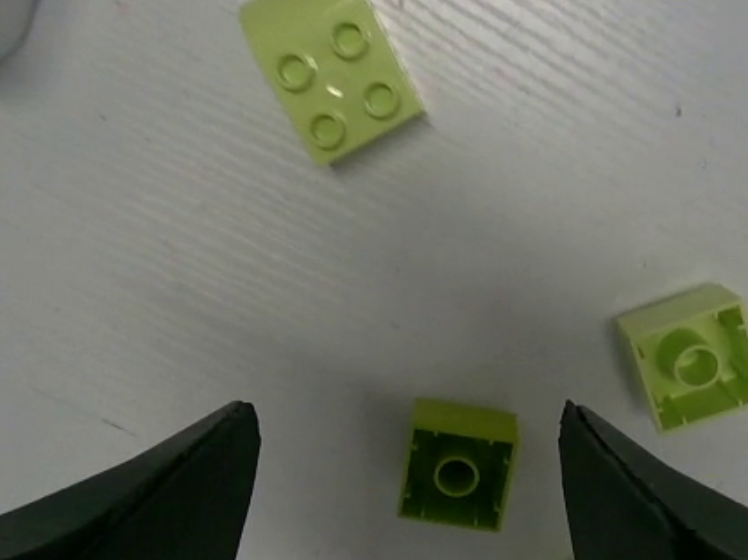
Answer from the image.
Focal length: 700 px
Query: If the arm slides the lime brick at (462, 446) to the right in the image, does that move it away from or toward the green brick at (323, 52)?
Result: away from
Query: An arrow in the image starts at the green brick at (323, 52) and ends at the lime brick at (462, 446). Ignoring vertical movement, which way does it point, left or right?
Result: right
